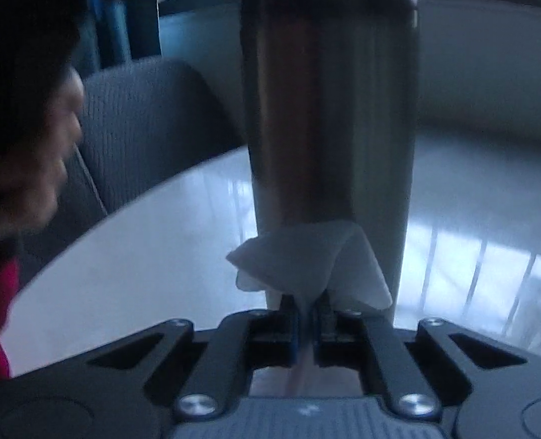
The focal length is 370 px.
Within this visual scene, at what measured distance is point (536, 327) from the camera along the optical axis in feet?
1.06

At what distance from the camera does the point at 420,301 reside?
1.297 feet

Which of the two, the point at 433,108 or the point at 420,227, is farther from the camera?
the point at 433,108

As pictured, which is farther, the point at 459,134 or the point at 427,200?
the point at 459,134

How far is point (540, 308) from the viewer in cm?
34.3

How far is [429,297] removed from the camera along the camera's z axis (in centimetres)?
39.9

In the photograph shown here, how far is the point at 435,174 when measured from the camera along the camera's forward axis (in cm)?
69.1

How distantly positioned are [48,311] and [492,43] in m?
1.13

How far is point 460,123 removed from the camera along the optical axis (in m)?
0.95

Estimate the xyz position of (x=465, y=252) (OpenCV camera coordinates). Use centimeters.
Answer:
(26.4, 4.6, 46.2)

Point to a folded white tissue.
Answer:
[307, 262]

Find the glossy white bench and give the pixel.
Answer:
[488, 232]

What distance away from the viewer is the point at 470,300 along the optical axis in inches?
15.00

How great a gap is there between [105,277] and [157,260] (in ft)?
0.28

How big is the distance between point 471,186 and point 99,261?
0.66 metres

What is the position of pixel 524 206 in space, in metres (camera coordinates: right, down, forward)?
(0.440, -0.023, 0.548)

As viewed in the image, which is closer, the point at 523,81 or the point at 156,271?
the point at 156,271

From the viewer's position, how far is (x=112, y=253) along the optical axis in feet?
1.86

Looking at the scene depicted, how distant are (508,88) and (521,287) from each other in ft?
2.28
